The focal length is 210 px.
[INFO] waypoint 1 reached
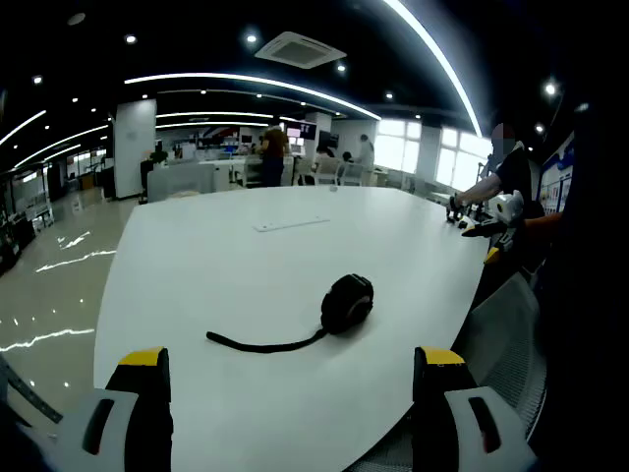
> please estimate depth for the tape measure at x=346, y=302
around 27.4 cm
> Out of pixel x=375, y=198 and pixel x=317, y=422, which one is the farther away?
pixel x=375, y=198
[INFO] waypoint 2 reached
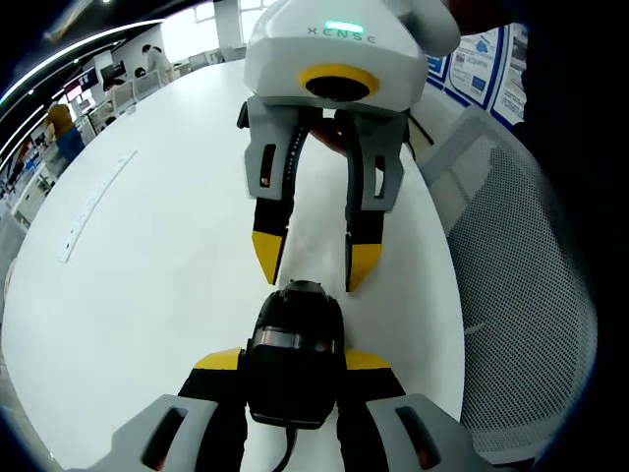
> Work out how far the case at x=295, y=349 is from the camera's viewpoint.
around 8.3 cm
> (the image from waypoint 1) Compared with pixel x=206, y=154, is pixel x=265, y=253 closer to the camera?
yes
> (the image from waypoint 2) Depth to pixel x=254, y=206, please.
around 23.3 cm
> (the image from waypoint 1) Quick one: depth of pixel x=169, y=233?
around 56.5 cm
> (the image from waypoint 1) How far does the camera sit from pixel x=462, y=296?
around 41.0 cm
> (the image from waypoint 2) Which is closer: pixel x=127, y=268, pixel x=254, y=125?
pixel x=254, y=125
